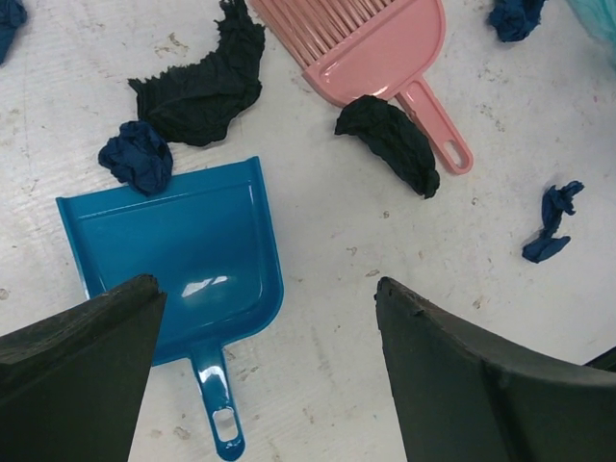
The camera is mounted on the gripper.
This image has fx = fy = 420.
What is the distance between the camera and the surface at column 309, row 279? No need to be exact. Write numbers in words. Two hundred ninety-nine millimetres.
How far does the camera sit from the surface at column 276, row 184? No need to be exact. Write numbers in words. Two hundred eighty-nine millimetres.
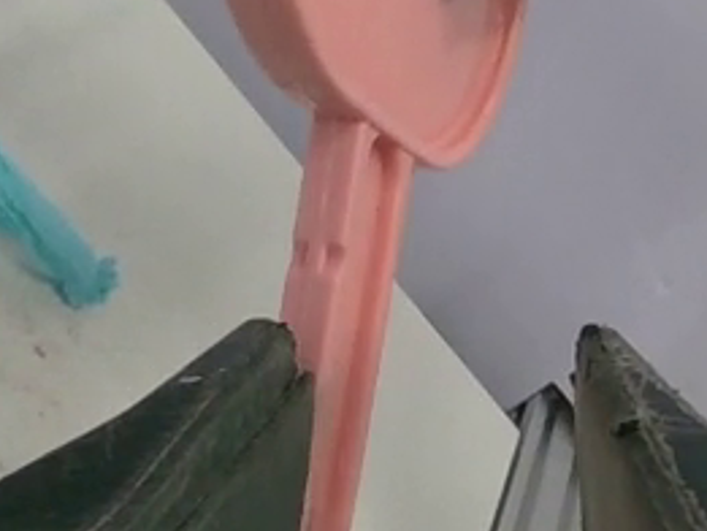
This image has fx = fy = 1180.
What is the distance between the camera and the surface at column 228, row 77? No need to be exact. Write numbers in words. Six hundred sixty-four millimetres.
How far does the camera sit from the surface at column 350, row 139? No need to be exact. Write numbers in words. One hundred fifty millimetres.
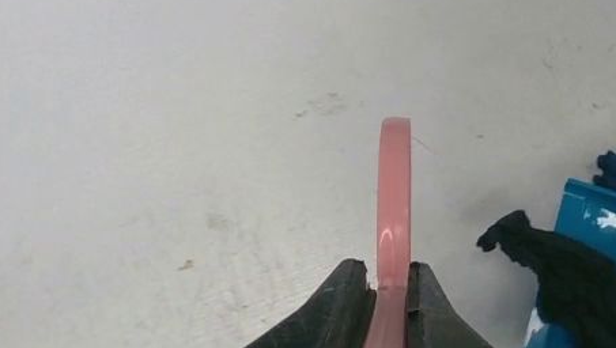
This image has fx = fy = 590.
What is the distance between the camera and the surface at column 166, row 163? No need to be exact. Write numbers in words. Four hundred seventy-four millimetres.
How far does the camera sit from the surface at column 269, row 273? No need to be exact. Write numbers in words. Four hundred forty-two millimetres.
